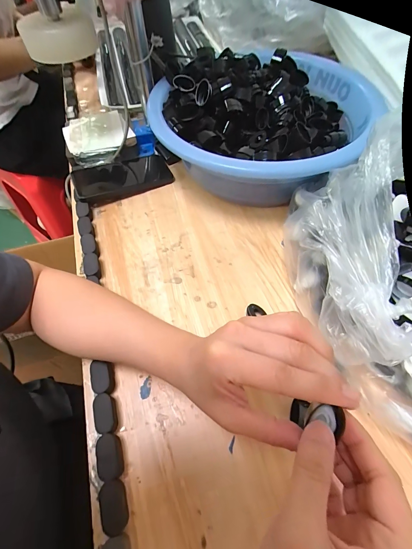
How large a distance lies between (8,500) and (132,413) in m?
0.120

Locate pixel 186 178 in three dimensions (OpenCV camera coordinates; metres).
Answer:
(-0.036, -0.175, 0.498)

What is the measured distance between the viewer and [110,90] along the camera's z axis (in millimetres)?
709

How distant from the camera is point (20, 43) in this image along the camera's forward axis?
22.72 inches

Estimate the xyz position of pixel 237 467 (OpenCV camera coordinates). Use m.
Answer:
(0.029, 0.182, 0.257)

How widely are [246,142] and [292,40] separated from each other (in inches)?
17.06

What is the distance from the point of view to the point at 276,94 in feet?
1.518

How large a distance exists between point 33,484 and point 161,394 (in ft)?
0.528

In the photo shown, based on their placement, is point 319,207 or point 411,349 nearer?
point 411,349

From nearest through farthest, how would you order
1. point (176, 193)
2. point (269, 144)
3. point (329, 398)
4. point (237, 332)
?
point (329, 398), point (237, 332), point (269, 144), point (176, 193)

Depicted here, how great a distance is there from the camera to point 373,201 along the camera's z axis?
0.909 ft

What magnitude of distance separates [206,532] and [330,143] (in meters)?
0.449

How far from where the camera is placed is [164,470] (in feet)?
0.850

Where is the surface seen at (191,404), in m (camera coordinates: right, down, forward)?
(-0.015, 0.137, 0.287)

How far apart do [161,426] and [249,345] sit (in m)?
0.167

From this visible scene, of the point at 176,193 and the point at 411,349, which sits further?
the point at 176,193

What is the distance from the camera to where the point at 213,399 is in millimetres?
185

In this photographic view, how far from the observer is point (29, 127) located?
765mm

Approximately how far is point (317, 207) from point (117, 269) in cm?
27.1

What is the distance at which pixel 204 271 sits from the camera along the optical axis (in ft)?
1.241

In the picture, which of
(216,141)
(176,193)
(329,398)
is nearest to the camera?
(329,398)

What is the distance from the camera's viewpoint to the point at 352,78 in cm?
46.6

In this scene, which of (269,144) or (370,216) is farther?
(269,144)
